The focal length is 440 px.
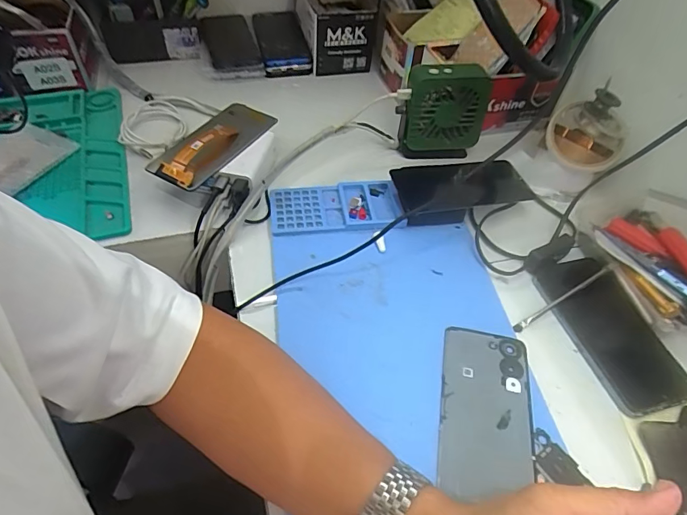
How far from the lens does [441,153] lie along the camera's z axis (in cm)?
56.5

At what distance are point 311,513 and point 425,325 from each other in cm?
19.3

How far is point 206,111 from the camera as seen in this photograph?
0.601 meters

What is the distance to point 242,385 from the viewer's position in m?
0.294

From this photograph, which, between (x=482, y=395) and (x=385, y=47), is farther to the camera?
(x=385, y=47)

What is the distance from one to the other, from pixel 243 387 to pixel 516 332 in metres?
0.266

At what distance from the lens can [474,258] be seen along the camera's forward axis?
1.542ft

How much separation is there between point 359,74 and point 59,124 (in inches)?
17.15

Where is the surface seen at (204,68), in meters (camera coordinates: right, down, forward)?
(-0.211, -0.286, 0.662)

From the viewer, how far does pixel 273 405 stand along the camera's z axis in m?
0.289

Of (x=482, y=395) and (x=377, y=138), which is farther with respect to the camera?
(x=377, y=138)

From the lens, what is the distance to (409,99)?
0.517m

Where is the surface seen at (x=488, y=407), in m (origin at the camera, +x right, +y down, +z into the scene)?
(0.120, 0.124, 0.362)

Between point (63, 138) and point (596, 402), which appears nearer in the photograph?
point (596, 402)

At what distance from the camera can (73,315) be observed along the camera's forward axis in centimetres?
24.5

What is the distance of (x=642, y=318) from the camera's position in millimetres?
437

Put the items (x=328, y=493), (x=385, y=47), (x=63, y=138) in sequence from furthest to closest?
(x=385, y=47) > (x=63, y=138) > (x=328, y=493)

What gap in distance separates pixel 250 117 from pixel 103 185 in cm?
18.9

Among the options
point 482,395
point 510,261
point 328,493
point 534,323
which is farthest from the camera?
point 510,261

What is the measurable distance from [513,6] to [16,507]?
2.174 ft

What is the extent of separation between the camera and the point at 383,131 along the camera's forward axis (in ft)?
1.819

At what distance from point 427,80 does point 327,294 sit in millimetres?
274

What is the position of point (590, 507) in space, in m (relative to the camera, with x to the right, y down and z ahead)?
(0.121, 0.122, 0.214)
